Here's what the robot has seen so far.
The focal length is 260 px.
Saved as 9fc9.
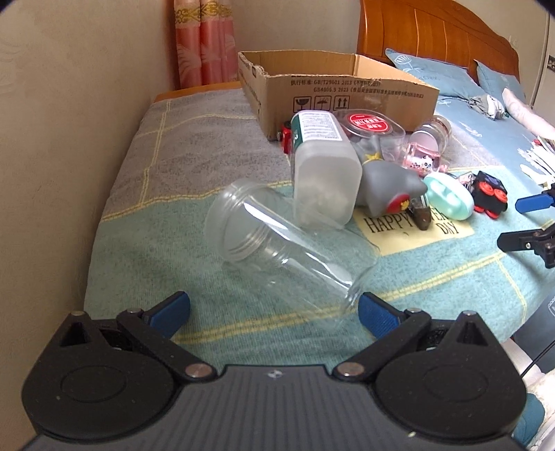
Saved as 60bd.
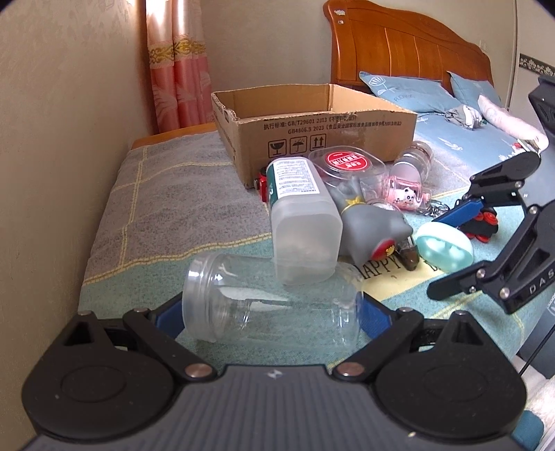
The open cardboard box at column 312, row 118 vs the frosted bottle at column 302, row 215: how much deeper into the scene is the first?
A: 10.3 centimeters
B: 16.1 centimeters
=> A
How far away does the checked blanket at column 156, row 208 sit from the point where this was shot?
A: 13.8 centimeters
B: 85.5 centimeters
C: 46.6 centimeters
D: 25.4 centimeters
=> D
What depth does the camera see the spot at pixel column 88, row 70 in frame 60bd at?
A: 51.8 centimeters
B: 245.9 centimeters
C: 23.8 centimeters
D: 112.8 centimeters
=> C
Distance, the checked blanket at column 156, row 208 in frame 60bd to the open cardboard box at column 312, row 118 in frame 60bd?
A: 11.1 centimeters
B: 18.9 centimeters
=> B
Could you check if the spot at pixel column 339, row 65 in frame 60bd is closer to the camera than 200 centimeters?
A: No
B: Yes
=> B
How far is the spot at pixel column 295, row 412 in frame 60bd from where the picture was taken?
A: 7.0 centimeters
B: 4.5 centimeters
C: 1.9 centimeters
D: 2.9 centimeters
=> B
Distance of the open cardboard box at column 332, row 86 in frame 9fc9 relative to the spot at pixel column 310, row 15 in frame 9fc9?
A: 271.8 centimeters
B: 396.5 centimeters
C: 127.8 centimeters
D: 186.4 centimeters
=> C
